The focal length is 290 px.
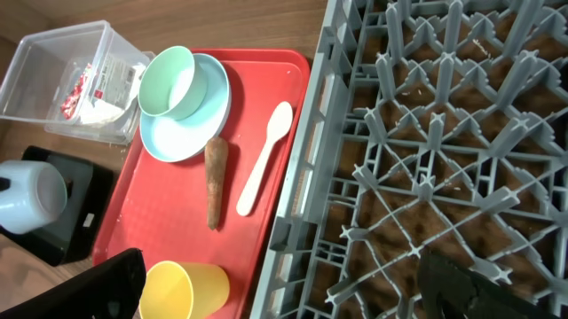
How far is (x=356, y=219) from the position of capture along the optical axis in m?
0.307

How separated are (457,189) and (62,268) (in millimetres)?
648

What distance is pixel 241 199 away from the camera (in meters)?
0.378

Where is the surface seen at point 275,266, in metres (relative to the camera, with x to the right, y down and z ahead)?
(-0.005, 0.092, 0.247)

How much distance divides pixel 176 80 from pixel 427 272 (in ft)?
1.609

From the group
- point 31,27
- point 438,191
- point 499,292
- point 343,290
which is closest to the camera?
point 499,292

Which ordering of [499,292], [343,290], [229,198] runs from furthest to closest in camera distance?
[229,198], [343,290], [499,292]

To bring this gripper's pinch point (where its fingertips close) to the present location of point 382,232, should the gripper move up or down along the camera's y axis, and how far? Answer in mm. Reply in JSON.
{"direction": "down", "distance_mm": 41}

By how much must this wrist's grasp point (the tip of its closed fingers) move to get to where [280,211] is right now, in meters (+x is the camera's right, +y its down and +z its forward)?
(0.000, 0.011, 0.159)

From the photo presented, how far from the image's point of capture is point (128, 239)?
462 millimetres

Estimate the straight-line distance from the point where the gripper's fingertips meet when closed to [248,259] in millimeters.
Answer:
282

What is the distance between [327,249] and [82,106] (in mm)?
417

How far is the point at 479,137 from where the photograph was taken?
0.276 metres

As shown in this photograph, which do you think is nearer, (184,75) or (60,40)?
(184,75)

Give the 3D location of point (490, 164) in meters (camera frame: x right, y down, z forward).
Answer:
(0.197, 0.005, 0.268)

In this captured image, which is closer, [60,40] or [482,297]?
[482,297]

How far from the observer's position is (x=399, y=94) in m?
0.325

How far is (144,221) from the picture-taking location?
1.498ft

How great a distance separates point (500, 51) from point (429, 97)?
0.078m

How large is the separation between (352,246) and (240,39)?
36.1 centimetres

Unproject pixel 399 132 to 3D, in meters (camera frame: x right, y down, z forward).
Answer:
(0.128, -0.029, 0.310)

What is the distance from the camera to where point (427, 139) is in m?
0.291

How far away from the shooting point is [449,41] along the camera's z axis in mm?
285

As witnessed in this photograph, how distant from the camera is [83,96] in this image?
1.436 feet

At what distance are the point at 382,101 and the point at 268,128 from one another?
147mm

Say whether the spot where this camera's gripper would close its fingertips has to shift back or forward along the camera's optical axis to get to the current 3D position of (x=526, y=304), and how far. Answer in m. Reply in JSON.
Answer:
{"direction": "back", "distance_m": 0.033}

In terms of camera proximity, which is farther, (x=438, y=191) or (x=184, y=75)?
(x=184, y=75)
